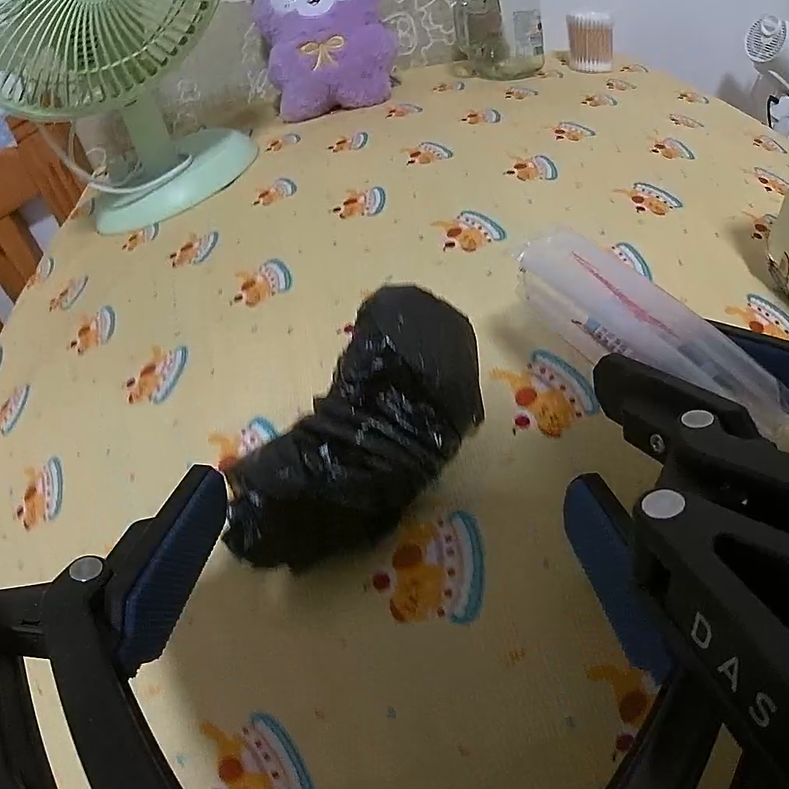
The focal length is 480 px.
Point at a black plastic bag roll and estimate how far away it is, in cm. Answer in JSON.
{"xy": [323, 491], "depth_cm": 13.0}
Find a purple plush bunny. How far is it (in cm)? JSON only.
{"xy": [315, 9], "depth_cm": 38.7}
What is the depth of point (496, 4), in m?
0.40
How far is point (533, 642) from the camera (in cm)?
11.2
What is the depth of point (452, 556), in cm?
13.6
